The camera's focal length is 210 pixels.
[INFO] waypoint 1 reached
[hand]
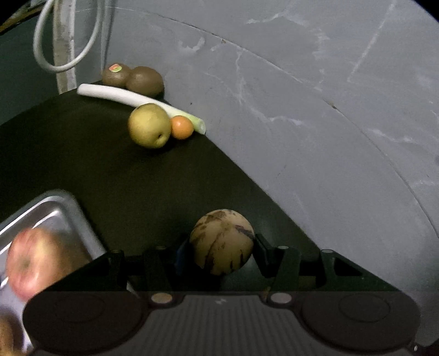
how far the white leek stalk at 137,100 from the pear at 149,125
roughly 101 millimetres

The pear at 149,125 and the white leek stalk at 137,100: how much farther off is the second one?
roughly 61 millimetres

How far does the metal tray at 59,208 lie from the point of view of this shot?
roughly 158 millimetres

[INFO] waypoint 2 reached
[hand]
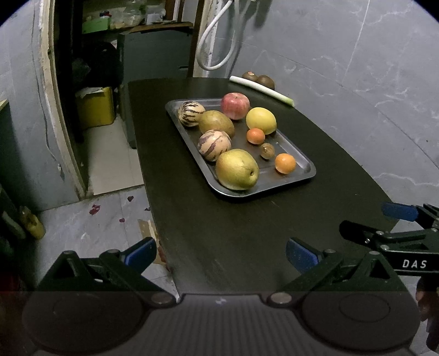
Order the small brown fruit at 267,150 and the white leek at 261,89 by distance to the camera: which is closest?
the small brown fruit

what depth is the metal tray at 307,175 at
roughly 322 millimetres

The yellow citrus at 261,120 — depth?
roughly 372 millimetres

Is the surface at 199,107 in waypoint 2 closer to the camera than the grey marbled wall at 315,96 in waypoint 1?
no

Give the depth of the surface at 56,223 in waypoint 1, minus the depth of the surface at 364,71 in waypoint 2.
-186 millimetres

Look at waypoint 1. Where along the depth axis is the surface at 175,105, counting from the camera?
roughly 311 millimetres

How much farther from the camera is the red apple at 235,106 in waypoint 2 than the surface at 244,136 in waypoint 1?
144 millimetres

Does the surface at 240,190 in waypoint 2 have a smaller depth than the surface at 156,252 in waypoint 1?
no

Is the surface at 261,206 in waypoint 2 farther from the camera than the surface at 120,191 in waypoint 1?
yes

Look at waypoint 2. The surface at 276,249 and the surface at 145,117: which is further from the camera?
the surface at 145,117

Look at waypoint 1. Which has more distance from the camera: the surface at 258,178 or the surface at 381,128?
the surface at 258,178

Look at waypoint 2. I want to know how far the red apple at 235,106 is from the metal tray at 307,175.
roughly 201 millimetres

